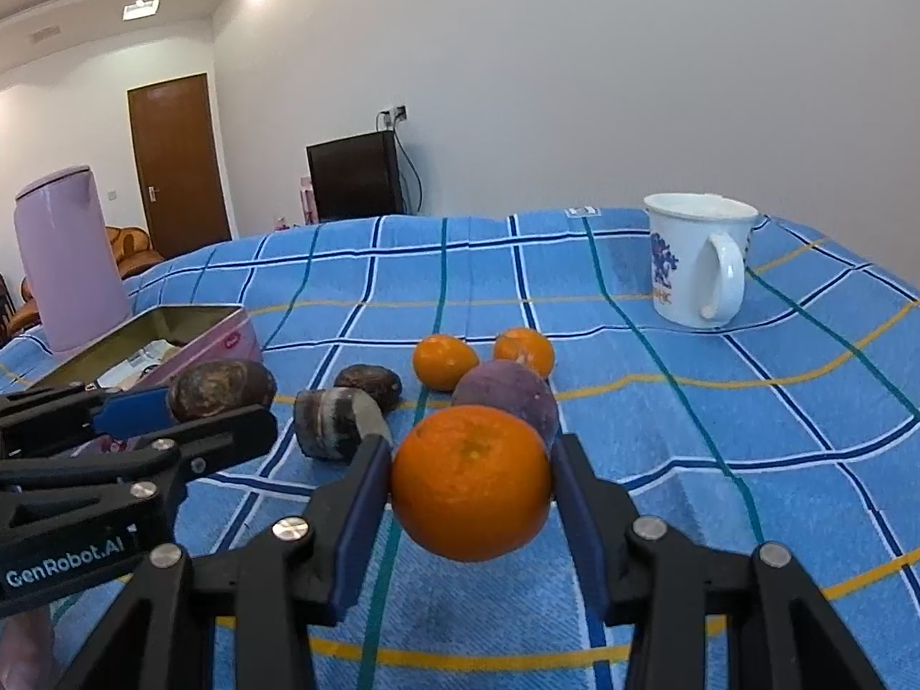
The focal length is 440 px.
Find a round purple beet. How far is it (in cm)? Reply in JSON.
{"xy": [506, 386], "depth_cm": 19.3}
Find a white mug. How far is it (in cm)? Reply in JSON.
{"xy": [700, 234], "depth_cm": 28.2}
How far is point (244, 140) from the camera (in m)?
3.214
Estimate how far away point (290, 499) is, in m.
0.193
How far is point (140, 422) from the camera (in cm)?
13.8
